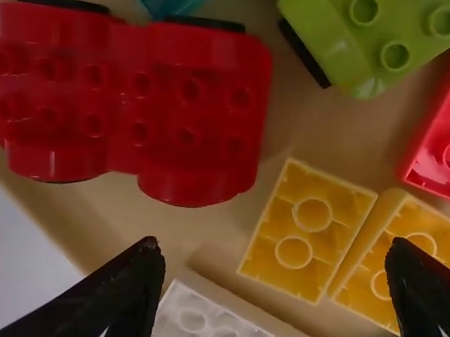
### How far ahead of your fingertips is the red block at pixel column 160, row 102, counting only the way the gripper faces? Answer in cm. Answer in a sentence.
The approach depth from the fingertips to the red block at pixel column 160, row 102 is about 2.8 cm.

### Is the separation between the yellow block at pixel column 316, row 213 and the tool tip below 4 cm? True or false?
True

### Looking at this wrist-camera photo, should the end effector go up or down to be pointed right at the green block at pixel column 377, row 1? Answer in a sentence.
To line up on the green block at pixel column 377, row 1, the camera view shows the gripper should go up.

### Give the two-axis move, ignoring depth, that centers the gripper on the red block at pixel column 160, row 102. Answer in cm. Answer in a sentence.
Before approaching the red block at pixel column 160, row 102, the arm must first move 3.5 cm to the left and 3.6 cm up.

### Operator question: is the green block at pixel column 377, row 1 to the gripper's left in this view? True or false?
False

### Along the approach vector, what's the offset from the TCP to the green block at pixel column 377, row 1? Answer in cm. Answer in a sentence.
The fingertips would draw level with the green block at pixel column 377, row 1 after a forward move of 3.3 cm.

